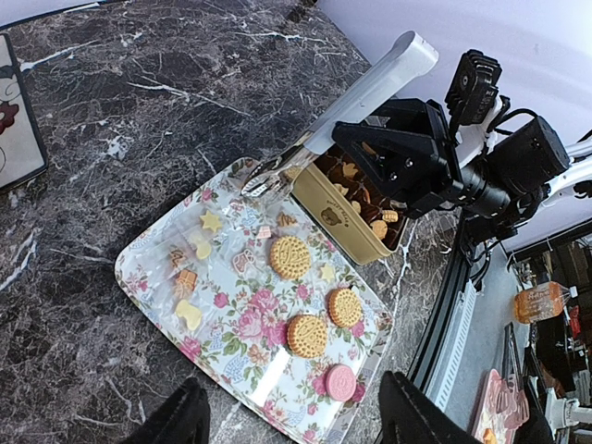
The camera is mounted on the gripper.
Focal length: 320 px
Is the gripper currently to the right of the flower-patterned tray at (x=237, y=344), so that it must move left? yep
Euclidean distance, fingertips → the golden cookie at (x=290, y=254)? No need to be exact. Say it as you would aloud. two hundred fifty-four millimetres
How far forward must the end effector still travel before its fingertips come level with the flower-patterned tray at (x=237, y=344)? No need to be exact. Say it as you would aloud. one hundred fifty millimetres
